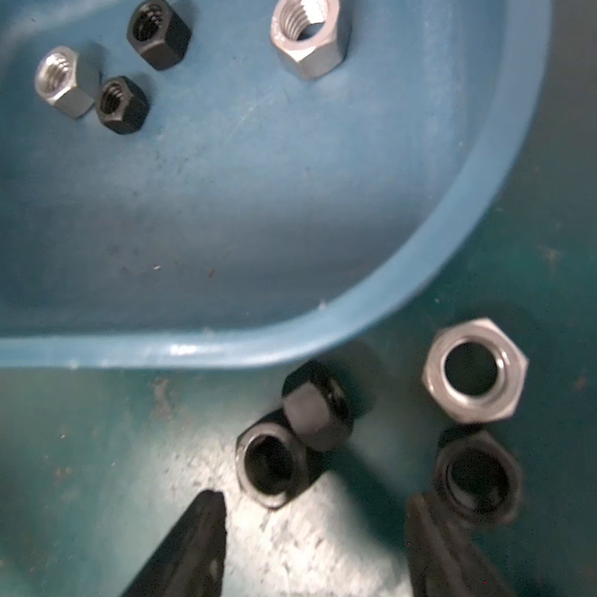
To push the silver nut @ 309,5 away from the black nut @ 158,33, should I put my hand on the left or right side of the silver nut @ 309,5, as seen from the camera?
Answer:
left
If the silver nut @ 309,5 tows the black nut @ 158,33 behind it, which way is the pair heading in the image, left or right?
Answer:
right
